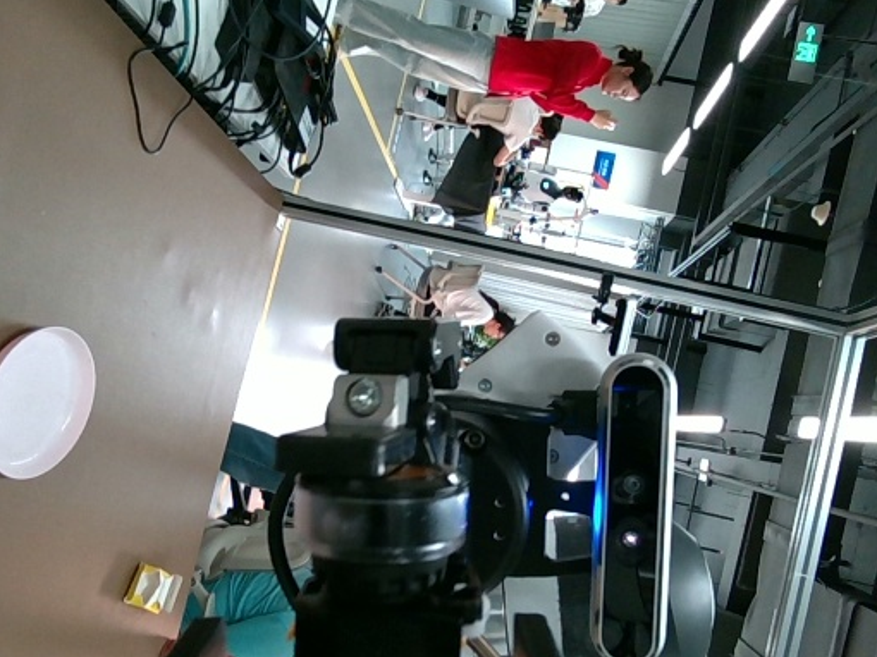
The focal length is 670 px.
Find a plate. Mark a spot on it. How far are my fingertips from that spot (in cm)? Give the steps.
Where the fingertips would meet: pixel (372, 641), depth ≈ 16.4 cm
Plate: pixel (33, 406), depth ≈ 81.5 cm
Forward = object depth − fingertip depth = 81.5 − 16.4 = 65.1 cm
Right of the fingertips ≈ -45.9 cm
Down from the fingertips ≈ -4.1 cm
Distance = √(forward² + right² + down²) = √(65.1² + (-45.9)² + (-4.1)²) = 79.8 cm
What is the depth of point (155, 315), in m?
1.064
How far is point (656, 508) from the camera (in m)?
0.248
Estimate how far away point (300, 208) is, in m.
1.483
